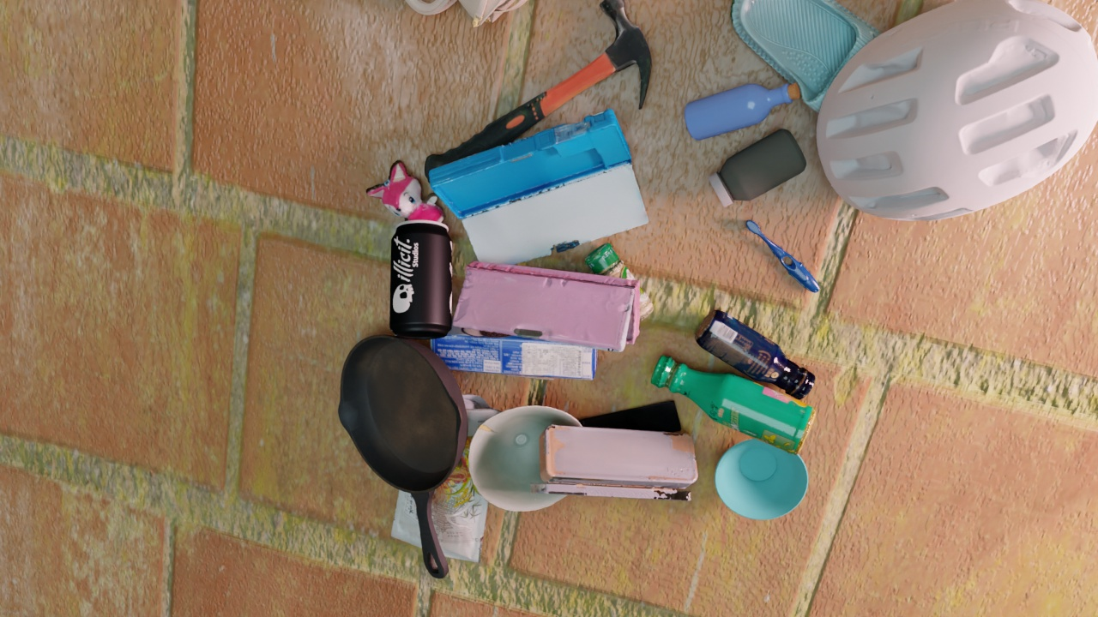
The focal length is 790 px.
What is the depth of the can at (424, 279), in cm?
103.4
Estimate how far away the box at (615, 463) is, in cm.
106.8
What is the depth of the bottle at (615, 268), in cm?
103.6
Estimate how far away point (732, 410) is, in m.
0.998
